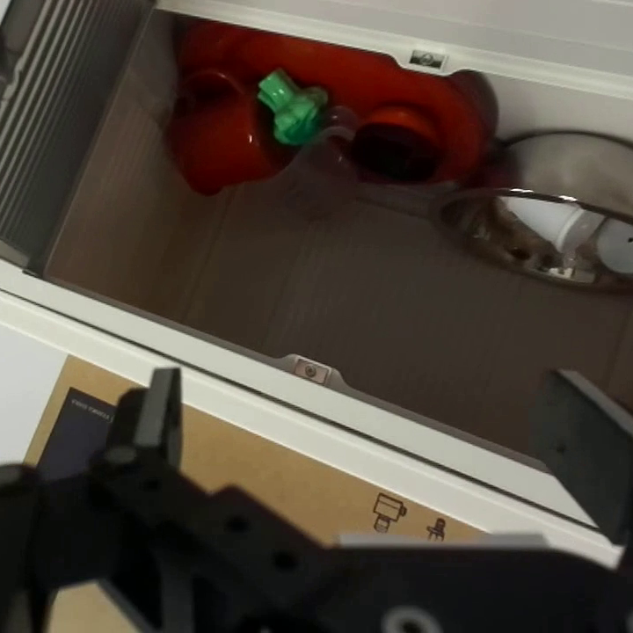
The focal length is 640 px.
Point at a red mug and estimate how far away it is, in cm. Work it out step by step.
Pixel: (227, 150)
Endpoints: (187, 77), (247, 181)
Apparent span = √((247 − 187)² + (181 − 77)²) = 120 px
Real span ≈ 10.0 cm
Depth = focal length × real span / apparent span = 640 × 10.0 / 120 = 53.3 cm
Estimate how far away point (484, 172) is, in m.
0.475
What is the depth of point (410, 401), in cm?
60.0
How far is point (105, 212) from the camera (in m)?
0.489
